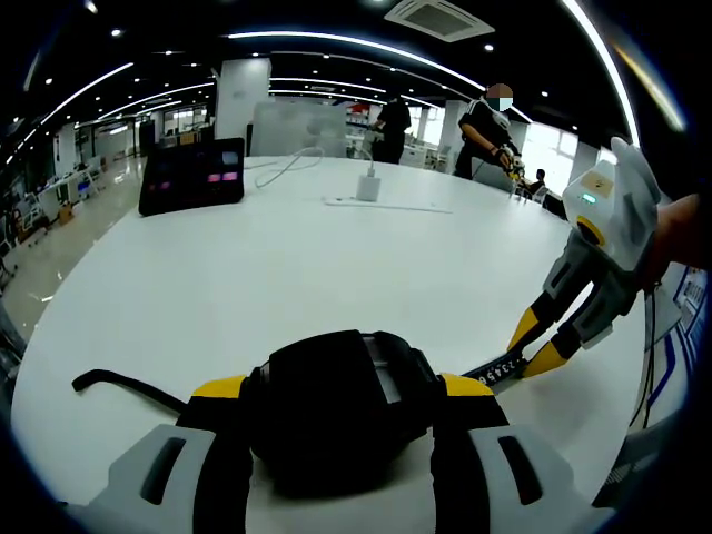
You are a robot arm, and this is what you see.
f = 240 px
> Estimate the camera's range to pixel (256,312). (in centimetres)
19.4 centimeters
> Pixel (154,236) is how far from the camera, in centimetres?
27.1 centimeters
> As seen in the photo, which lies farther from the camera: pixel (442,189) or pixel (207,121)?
pixel (207,121)
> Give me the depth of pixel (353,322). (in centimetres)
20.3 centimeters
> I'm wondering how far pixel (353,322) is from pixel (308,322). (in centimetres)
3.9 centimeters
